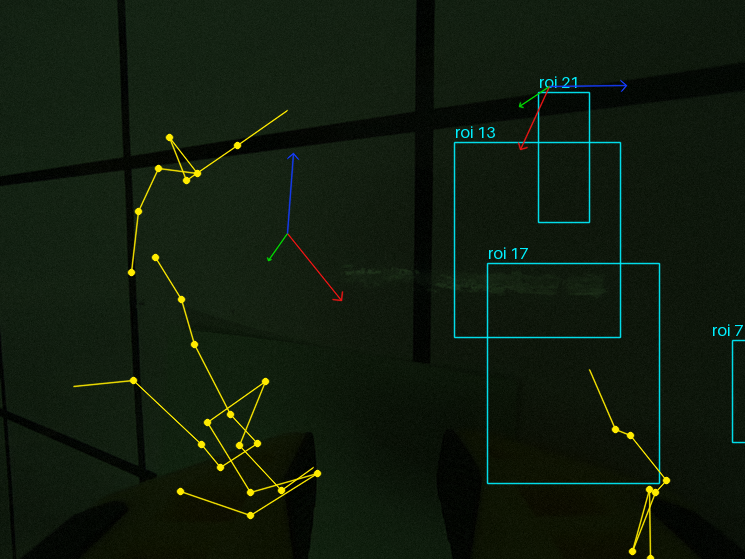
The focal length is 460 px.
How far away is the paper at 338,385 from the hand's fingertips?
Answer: 2.0 cm
